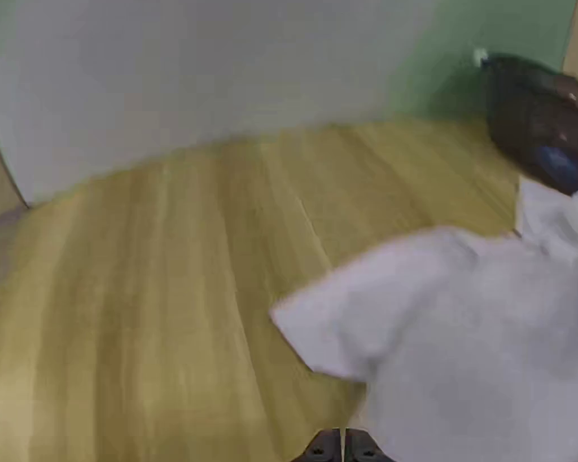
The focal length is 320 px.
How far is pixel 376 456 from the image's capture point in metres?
0.073

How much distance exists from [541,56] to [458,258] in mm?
631

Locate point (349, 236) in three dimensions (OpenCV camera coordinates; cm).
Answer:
(6.1, 0.5, 32.6)

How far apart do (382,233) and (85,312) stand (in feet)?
1.052

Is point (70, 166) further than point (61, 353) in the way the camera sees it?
Yes

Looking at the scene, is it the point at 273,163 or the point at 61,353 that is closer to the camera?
the point at 61,353

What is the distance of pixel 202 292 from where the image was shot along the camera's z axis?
289 millimetres

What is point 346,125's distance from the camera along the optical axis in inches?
21.35

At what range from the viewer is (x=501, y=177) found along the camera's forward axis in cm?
40.7

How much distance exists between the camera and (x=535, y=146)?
1.234 ft

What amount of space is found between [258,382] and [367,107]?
1.605 ft

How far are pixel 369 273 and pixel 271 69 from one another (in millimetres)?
363

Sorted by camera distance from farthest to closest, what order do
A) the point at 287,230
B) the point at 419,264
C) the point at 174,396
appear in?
the point at 287,230, the point at 419,264, the point at 174,396

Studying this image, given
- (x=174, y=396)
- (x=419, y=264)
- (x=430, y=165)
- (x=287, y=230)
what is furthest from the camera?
(x=430, y=165)

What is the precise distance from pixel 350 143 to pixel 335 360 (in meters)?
0.358

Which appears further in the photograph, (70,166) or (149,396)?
(70,166)

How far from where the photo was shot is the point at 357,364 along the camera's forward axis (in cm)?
21.7

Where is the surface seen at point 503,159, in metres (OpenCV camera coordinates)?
(0.346, -0.135, 0.450)

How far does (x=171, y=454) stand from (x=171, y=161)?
42.2cm

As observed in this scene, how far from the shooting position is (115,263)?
333 millimetres

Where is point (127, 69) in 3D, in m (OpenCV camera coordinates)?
(-0.236, -0.239, 0.401)

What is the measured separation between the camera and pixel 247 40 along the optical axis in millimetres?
428

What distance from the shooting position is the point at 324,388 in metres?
0.209
